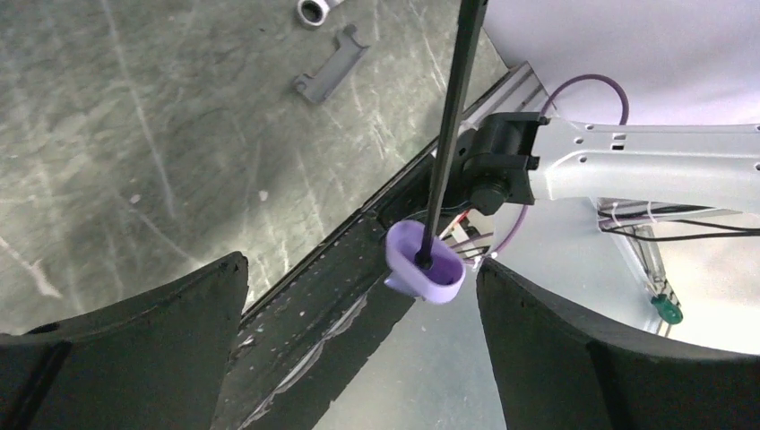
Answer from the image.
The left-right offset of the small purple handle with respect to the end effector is 0.033 m right.
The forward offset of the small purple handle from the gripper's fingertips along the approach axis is 0.022 m.
